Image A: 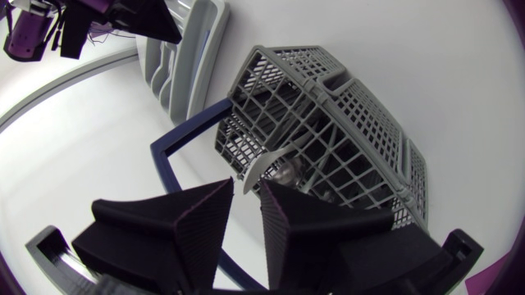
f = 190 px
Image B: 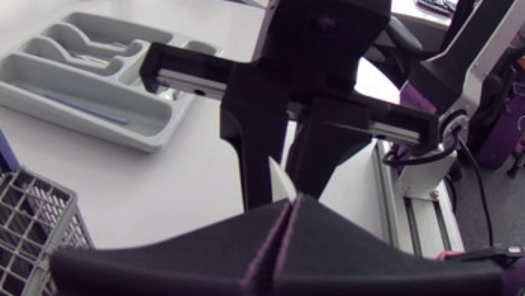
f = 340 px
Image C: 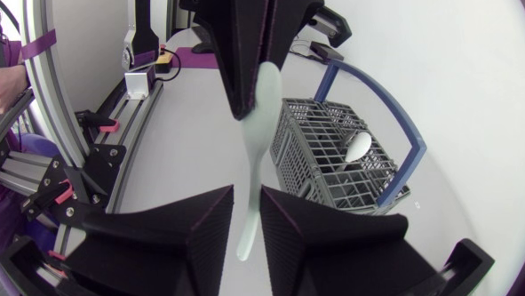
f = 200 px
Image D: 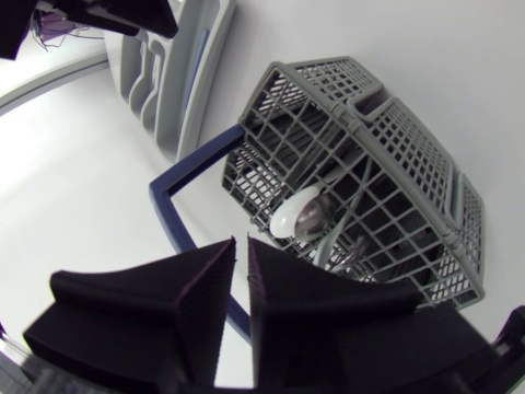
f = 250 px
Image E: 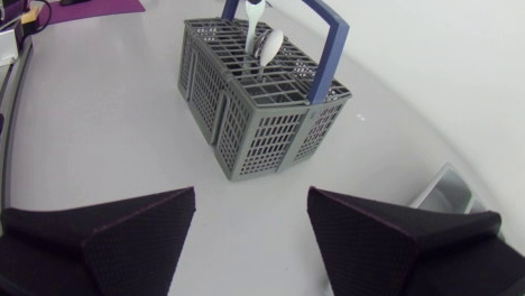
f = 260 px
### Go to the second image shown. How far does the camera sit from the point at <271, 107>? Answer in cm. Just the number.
15.0

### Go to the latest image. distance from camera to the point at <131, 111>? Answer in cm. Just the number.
33.8

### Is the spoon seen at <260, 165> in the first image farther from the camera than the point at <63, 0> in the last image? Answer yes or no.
No

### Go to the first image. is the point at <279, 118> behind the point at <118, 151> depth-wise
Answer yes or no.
No

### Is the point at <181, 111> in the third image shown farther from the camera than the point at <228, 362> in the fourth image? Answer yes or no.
No

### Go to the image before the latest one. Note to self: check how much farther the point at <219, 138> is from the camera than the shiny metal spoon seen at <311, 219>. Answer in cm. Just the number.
2.7

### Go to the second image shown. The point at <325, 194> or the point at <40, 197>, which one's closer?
point at <40, 197>

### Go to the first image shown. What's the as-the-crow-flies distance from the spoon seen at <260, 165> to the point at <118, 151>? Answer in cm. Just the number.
75.3

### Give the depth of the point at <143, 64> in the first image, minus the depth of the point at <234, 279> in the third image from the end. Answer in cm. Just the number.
43.5

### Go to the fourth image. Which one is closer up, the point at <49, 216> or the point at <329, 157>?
point at <329, 157>

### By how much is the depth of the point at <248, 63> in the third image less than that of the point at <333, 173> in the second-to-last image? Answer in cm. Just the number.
8.3

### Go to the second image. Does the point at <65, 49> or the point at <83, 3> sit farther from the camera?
point at <83, 3>

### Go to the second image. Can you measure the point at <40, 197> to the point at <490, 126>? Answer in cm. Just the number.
176.2

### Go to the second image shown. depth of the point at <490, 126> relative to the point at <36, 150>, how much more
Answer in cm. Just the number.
101.5

